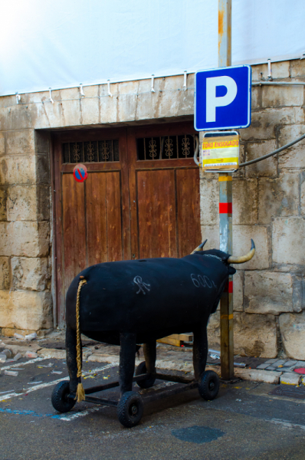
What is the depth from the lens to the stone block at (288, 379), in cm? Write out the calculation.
Edge pixels: (279, 377), (300, 379)
Real size across the line of sight ≈ 19.7 cm
Apparent size = √((300 - 279)² + (379 - 377)²) = 21 px
Focal length ≈ 510 px
Depth = focal length × real size / apparent size = 510 × 19.7 / 21 = 478.4 cm
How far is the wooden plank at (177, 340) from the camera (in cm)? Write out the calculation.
Edge pixels: (157, 341), (193, 338)
Real size across the line of sight ≈ 36.0 cm
Apparent size = √((193 - 157)² + (341 - 338)²) = 36 px
Depth = focal length × real size / apparent size = 510 × 36.0 / 36 = 510.0 cm
